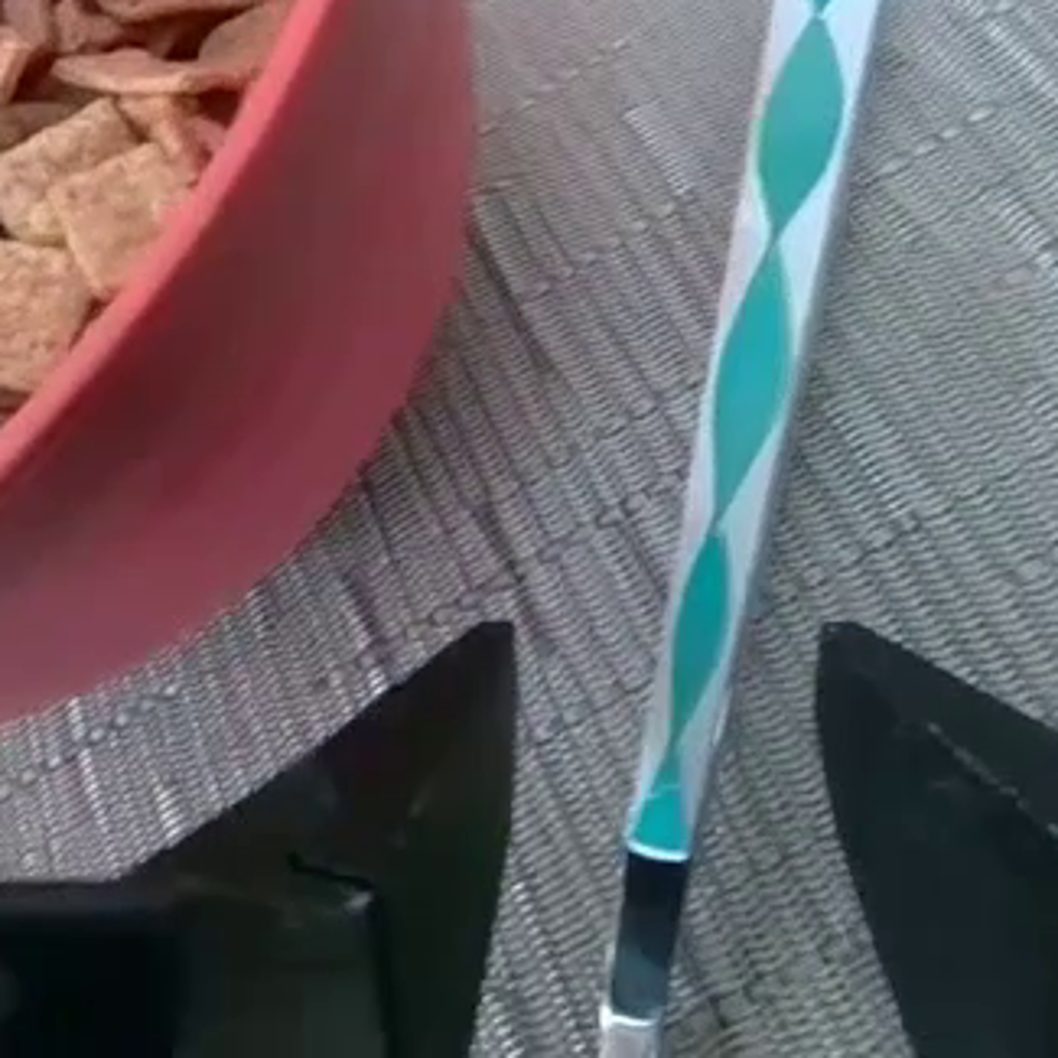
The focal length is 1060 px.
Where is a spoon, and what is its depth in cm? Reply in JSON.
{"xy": [734, 441], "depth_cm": 12.3}
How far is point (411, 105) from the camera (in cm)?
8.9
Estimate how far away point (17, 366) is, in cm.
11.7
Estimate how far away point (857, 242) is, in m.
0.13
